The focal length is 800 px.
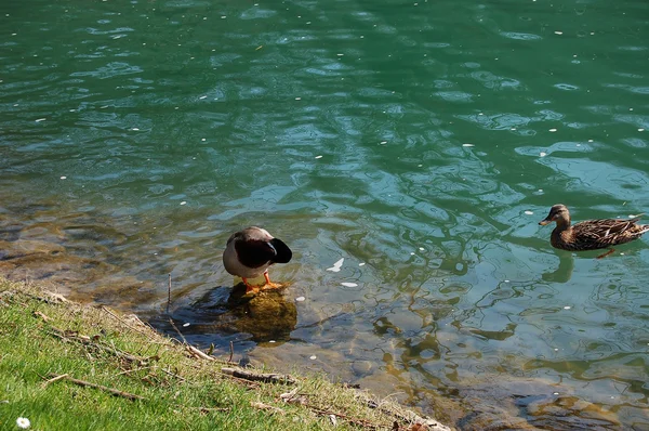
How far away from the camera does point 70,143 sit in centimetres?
1475

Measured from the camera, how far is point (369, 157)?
13.6 meters

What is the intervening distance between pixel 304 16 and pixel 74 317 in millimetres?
16044

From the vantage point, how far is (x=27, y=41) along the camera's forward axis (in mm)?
21031

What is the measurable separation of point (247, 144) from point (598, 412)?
8604 millimetres

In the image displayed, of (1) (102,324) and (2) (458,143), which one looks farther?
(2) (458,143)

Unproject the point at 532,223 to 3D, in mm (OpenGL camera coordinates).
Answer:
(2948, -115, -11281)

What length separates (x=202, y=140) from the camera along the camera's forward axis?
14.6 metres

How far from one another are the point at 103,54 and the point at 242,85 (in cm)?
454

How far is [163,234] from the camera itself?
11.3m

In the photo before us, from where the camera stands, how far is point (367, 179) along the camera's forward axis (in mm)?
12797

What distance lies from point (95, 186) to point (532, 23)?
38.8ft

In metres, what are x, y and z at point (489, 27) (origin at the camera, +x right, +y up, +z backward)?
(4.08, 4.64, -19.70)

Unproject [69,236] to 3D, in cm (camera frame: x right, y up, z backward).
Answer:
(-360, -30, -1125)

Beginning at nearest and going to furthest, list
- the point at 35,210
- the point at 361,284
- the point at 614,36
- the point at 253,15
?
the point at 361,284, the point at 35,210, the point at 614,36, the point at 253,15

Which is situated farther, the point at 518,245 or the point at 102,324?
the point at 518,245

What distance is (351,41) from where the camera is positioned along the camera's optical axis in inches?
776

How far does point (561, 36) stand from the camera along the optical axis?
60.8 ft

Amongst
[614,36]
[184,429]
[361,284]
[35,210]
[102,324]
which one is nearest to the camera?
[184,429]

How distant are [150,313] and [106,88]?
952 cm

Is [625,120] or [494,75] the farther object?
[494,75]

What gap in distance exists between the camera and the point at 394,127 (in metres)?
14.7

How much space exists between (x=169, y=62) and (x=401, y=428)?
47.8 ft
